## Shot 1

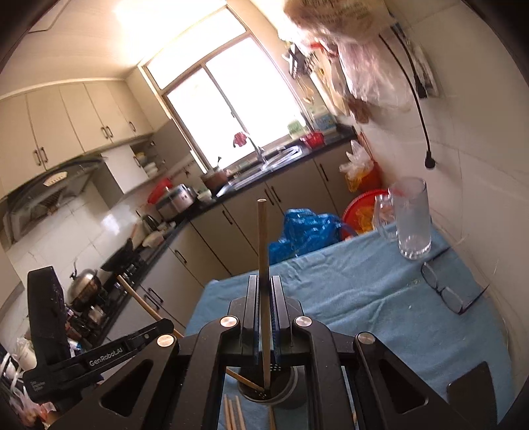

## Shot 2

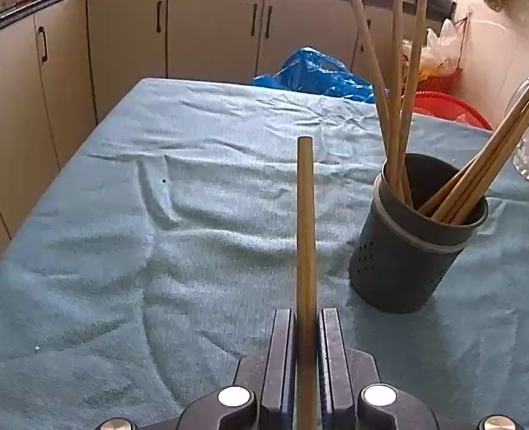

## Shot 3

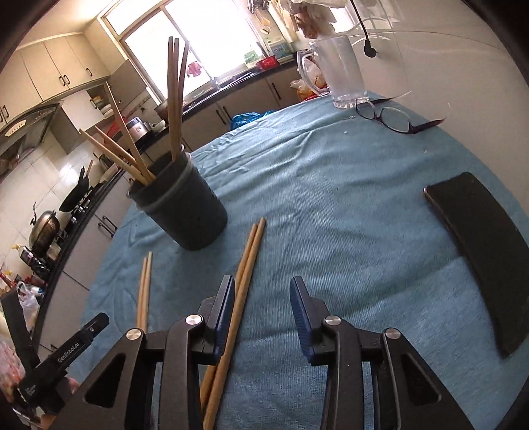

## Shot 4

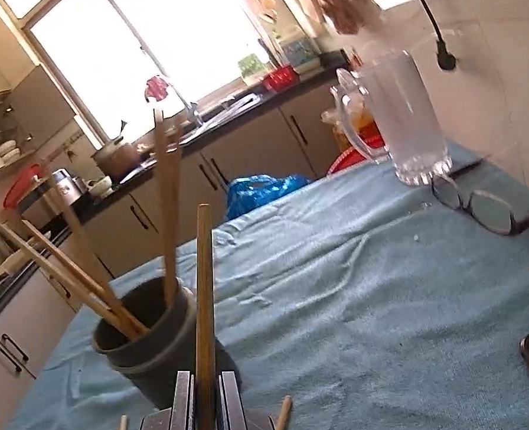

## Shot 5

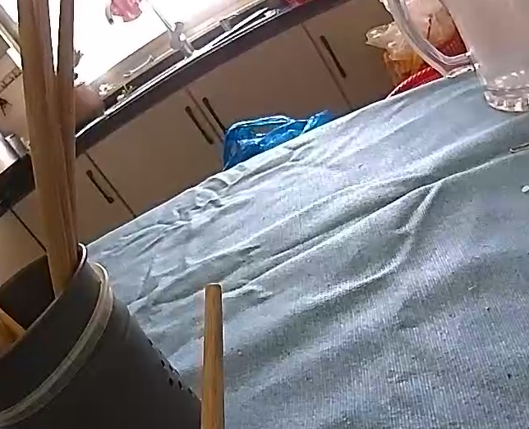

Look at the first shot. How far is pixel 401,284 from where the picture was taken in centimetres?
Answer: Roughly 31.1 centimetres.
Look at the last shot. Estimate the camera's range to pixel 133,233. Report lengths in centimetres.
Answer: That's 52.5 centimetres.
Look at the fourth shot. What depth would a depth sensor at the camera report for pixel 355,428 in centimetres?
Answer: Its depth is about 19.3 centimetres.
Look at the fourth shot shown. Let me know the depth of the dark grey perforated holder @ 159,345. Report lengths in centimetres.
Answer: Estimated at 21.7 centimetres.
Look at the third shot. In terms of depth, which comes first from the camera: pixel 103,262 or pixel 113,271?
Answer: The nearer one is pixel 113,271.
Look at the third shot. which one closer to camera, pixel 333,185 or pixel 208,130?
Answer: Pixel 333,185 sits closer.
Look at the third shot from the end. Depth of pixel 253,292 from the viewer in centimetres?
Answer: About 16.3 centimetres.
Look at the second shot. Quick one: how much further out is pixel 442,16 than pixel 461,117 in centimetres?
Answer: Roughly 30.3 centimetres farther from the camera.
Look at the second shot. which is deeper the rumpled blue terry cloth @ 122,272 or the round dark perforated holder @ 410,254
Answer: The rumpled blue terry cloth, it's more distant.
